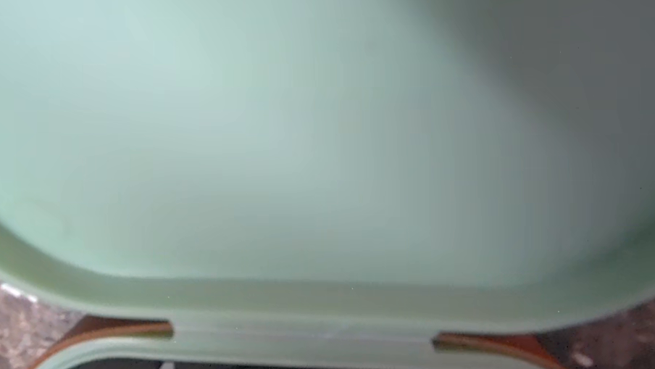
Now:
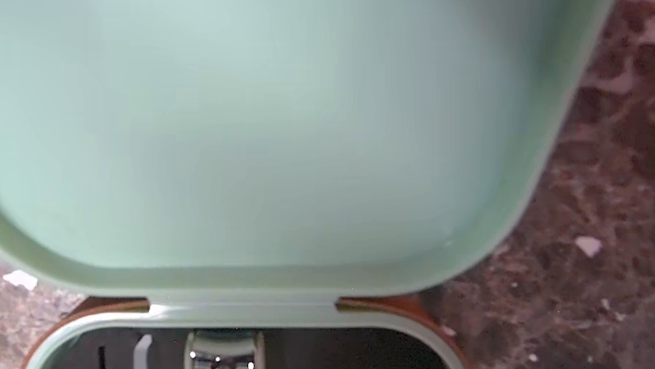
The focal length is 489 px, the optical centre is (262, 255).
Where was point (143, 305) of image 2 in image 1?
[164, 330]
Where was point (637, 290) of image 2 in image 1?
out of view
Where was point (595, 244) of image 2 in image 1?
out of view
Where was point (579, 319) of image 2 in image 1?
out of view
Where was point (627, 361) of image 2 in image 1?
out of view
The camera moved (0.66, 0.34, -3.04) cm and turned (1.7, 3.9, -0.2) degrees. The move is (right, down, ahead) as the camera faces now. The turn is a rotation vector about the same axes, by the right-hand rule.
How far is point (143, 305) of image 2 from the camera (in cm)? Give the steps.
In image 1: (164, 330)
Lens distortion: small
With the camera's turn undone = (164, 330) rotated by (-1.7, -3.9, 0.2) degrees = (128, 346)
Shift in y = 346 - 305 = 41 px
Pixels from centre = 346 - 255 = 91 px
Depth = (focal length * move down - pixels from centre * move ahead) / shift = (489 * 0.34 - 91 * (-3.04)) / 41 = (166.26 - (-276.64)) / 41 = 442.9 / 41 = 10.8 cm
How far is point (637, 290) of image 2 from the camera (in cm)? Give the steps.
In image 1: out of view, so can't triangulate
Estimated depth ~ 12.6 cm
